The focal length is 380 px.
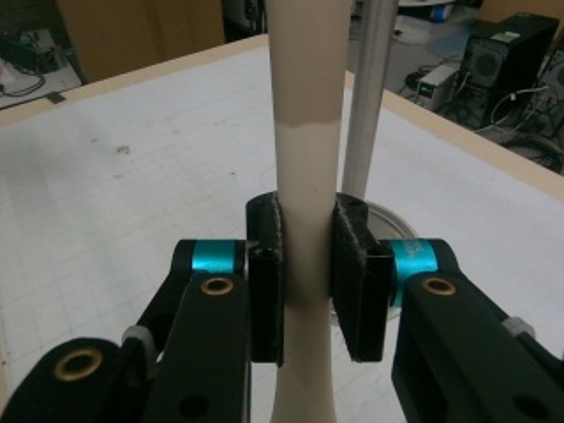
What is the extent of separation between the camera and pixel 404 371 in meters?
0.07

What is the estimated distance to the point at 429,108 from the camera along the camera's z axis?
5.705ft

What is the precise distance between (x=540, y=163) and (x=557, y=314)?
143.4 centimetres

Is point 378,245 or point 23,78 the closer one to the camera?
point 378,245

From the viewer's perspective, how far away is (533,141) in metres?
1.57

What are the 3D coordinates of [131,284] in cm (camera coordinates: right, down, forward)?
(-13.3, 6.5, 33.2)

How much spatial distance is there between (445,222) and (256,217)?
0.33 meters

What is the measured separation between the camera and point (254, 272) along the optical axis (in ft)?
0.25

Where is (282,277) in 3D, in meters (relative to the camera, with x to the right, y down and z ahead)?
(0.000, 0.014, 0.080)

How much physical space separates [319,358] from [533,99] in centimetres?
180.0

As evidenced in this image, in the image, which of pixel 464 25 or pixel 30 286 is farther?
pixel 464 25

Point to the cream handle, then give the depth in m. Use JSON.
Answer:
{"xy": [305, 133], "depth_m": 0.079}

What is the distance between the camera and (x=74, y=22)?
169.7 cm

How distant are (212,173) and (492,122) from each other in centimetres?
159.1

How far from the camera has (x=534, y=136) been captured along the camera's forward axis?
5.169ft

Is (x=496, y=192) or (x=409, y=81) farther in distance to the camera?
(x=409, y=81)

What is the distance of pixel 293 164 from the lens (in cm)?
8.3

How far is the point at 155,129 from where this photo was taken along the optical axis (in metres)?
0.52
